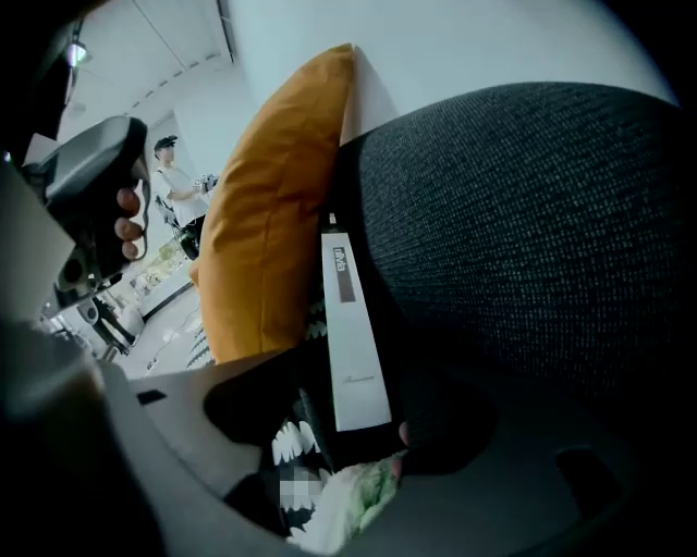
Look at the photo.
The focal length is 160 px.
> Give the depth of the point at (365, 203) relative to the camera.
12.6 cm from the camera.
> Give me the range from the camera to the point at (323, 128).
15.3 cm, roughly.
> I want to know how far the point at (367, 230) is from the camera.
About 12.8 cm.
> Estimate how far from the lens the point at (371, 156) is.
About 11.7 cm from the camera.
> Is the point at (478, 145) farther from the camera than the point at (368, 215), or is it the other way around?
The point at (368, 215), I'd say.
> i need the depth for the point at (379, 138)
12.6 cm from the camera.
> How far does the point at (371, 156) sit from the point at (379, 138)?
It's about 3.2 cm.
